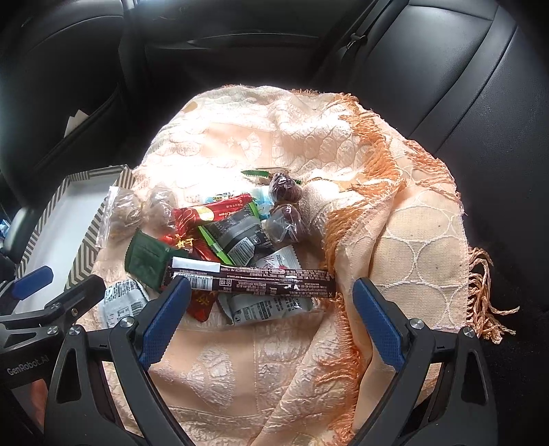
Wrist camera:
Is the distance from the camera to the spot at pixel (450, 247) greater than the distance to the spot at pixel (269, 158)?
Nope.

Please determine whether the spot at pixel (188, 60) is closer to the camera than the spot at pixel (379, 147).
Nope.

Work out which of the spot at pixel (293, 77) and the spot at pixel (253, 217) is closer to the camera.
The spot at pixel (253, 217) is closer.

